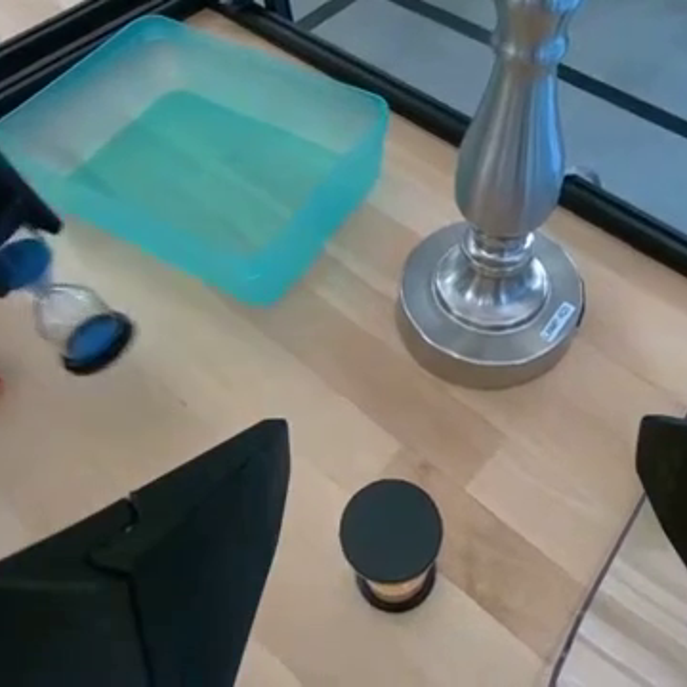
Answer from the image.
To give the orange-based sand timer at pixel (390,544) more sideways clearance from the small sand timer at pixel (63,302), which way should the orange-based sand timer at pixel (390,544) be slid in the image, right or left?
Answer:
right
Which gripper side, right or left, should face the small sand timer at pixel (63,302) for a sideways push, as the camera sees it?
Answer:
left
